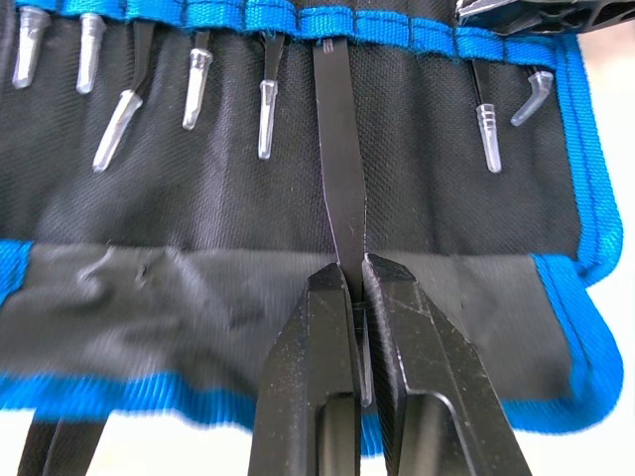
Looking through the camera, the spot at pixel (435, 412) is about 2.2 in away.
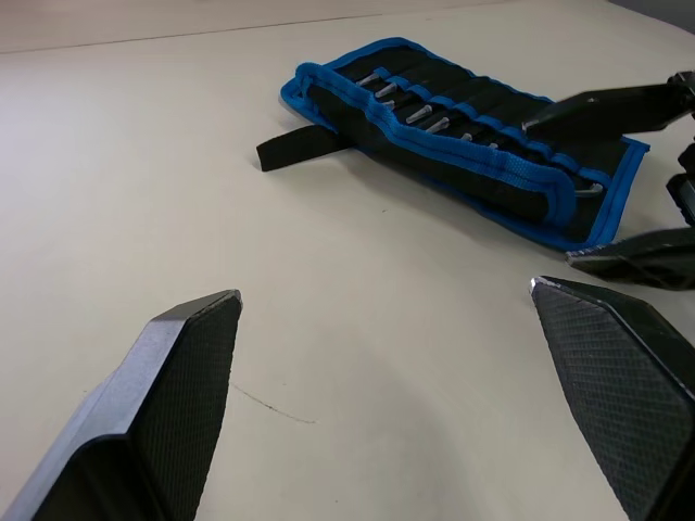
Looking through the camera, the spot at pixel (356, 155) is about 9.6 in away.
